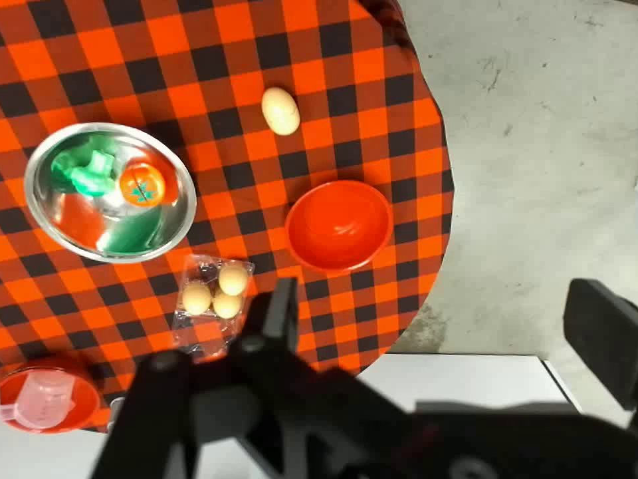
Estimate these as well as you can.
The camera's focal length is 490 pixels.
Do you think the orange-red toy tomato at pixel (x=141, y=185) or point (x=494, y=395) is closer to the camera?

orange-red toy tomato at pixel (x=141, y=185)

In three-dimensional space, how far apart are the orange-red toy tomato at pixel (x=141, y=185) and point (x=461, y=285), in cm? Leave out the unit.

137.6

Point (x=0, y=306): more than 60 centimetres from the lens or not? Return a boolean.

True

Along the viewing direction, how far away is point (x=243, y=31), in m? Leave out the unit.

0.604

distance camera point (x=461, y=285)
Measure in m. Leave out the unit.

1.768

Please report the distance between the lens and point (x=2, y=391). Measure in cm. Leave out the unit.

83.8

